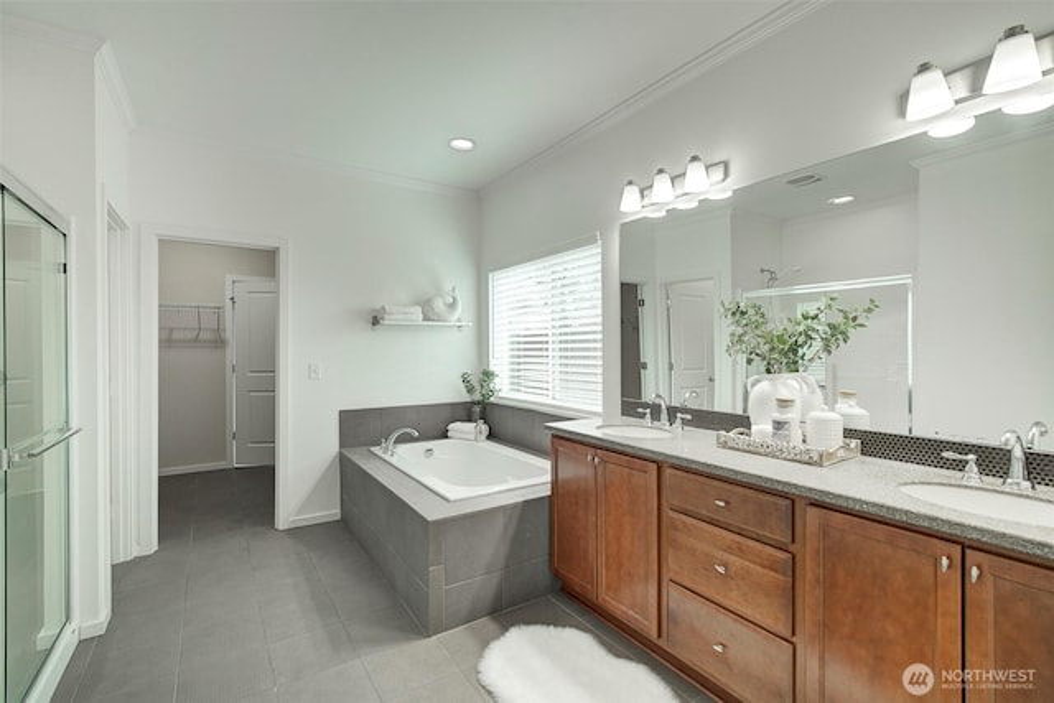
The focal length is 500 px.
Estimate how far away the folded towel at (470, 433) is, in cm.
396.3
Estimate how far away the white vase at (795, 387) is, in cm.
198.9
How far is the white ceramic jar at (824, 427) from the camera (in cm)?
172.8
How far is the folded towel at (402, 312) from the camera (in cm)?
385.7
